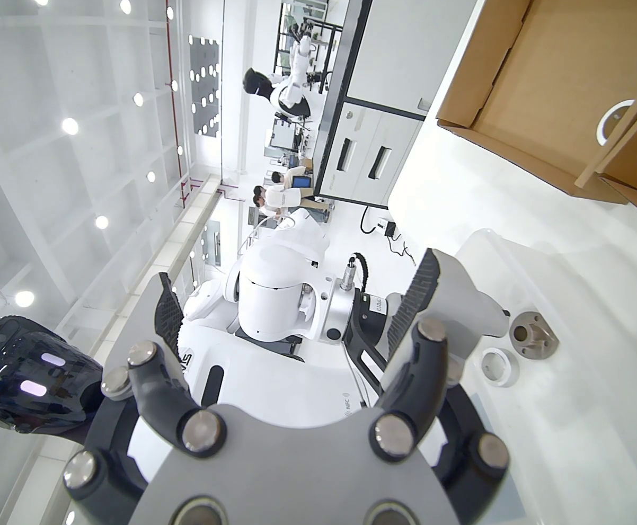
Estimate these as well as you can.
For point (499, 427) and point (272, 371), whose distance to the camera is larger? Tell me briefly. Looks like point (272, 371).
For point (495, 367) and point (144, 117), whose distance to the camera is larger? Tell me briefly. Looks like point (144, 117).
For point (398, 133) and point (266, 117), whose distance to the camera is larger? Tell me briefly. Looks like point (266, 117).
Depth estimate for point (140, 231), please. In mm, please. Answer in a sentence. It's roughly 5396mm from the lens.
